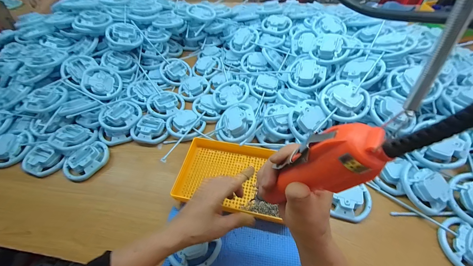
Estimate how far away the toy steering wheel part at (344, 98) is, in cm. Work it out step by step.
Edges: (318, 100), (370, 100)
True size: about 11.9 cm
Size in the image = 370 - 318 = 52 px
Focal length: about 200 px
Depth = focal length * true size / size in the image = 200 * 11.9 / 52 = 45.8 cm
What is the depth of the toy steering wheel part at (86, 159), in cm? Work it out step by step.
Edges: (66, 177), (106, 144)
True size: about 12.4 cm
Size in the image = sqrt((106 - 66)^2 + (177 - 144)^2) = 52 px
Depth = focal length * true size / size in the image = 200 * 12.4 / 52 = 47.7 cm
